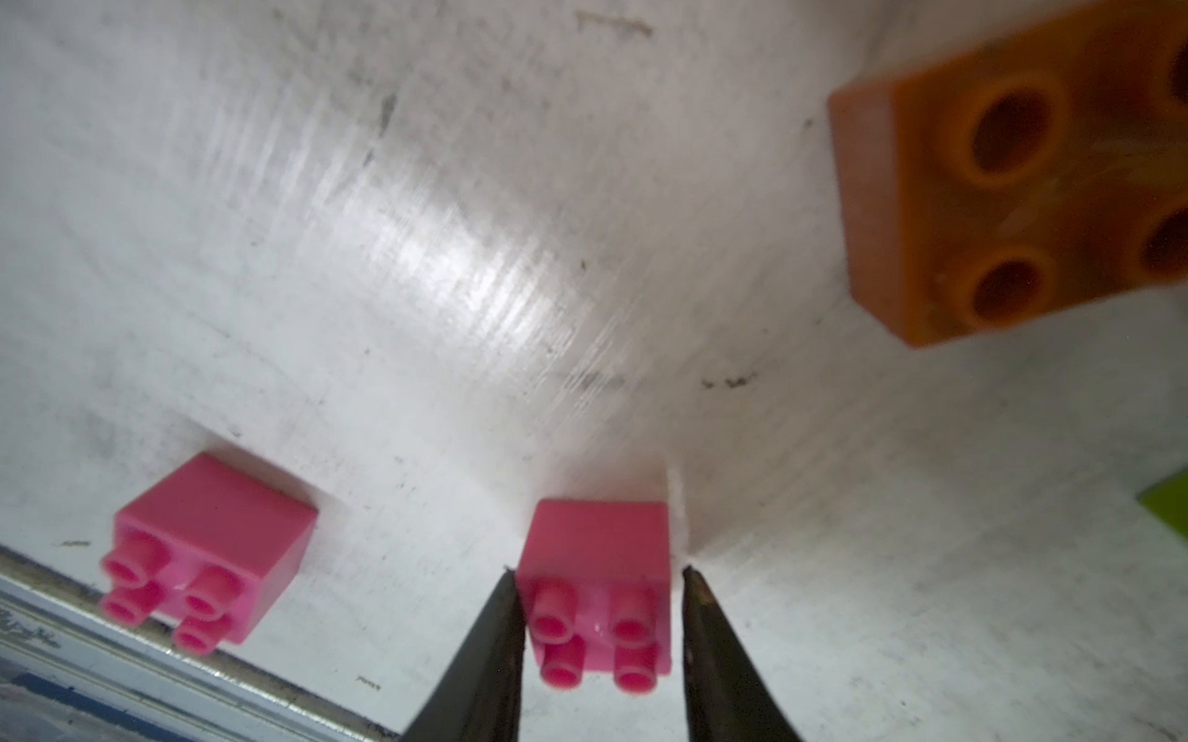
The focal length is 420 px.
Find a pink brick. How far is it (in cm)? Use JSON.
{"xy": [212, 537], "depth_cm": 9.3}
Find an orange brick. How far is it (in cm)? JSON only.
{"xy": [1012, 156], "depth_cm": 5.0}
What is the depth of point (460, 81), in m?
0.06
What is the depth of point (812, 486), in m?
0.09
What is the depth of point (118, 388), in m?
0.09
